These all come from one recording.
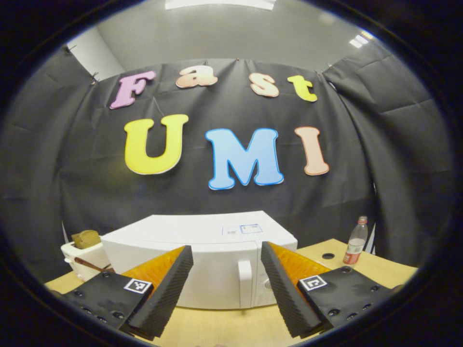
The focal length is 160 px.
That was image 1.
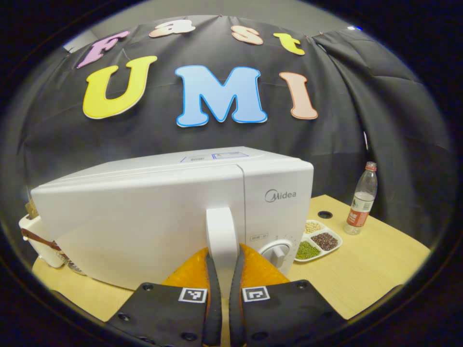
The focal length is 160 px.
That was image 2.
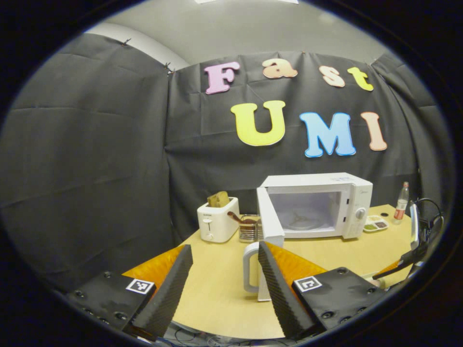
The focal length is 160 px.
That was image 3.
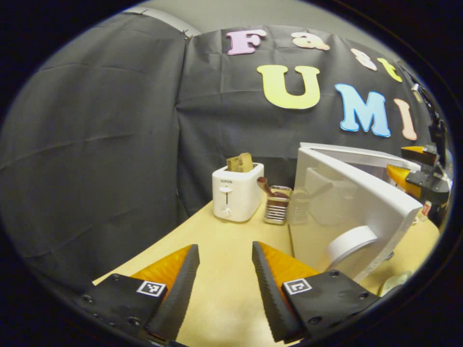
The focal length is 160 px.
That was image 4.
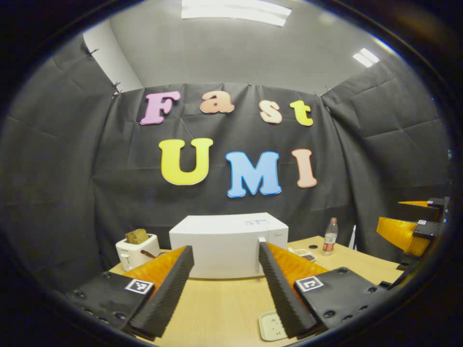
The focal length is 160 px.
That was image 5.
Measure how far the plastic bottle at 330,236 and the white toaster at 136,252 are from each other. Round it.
Approximately 87 cm.
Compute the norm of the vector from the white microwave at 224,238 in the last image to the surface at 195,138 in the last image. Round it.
Approximately 75 cm.
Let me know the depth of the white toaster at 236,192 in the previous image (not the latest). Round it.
Approximately 46 cm.
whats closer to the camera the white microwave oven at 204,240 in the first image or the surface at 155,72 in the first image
The white microwave oven at 204,240 in the first image.
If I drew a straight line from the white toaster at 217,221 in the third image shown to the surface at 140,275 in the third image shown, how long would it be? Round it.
Approximately 54 cm.
